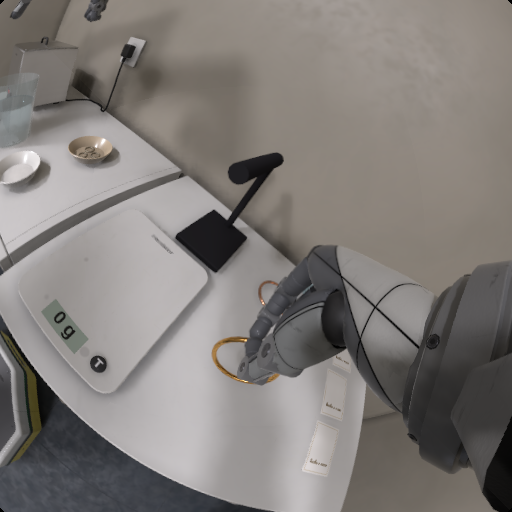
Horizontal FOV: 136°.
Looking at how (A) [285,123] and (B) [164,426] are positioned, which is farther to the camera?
(A) [285,123]

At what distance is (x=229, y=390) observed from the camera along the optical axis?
0.767 feet

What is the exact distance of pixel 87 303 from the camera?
18.2cm

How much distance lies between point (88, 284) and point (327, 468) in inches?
16.70

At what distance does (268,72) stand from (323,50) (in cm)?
11.4

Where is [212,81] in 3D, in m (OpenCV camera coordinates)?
(-0.091, -0.365, 0.343)

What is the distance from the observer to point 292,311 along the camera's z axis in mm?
94

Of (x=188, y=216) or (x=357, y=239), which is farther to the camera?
(x=357, y=239)

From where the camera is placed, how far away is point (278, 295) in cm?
17.4

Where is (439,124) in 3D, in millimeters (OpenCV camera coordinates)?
(327, -234, 234)

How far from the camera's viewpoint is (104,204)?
29.8 cm

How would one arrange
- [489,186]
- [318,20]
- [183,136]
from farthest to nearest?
1. [183,136]
2. [489,186]
3. [318,20]

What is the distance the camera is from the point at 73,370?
0.474 ft

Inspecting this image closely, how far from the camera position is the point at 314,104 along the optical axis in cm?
31.2

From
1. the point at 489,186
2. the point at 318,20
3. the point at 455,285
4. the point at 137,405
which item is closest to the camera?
the point at 455,285

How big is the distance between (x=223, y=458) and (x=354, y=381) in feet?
0.995

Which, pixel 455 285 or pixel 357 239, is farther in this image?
pixel 357 239

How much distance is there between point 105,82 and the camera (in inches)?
15.89

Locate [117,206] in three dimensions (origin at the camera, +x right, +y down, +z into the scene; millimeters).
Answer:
(-228, -82, 300)

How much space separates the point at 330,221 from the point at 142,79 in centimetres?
59.6

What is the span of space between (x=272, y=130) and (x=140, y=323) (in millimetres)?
386

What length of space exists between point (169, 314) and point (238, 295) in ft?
0.416

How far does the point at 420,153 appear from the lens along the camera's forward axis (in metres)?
0.279
